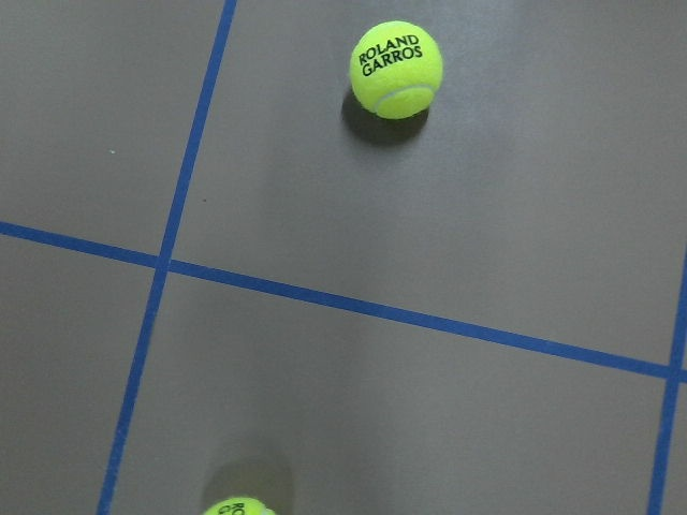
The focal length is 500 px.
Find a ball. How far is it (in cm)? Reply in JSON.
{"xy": [397, 63], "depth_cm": 34.5}
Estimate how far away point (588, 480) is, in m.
0.370
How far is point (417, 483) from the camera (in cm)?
37.5
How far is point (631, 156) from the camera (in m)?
0.392
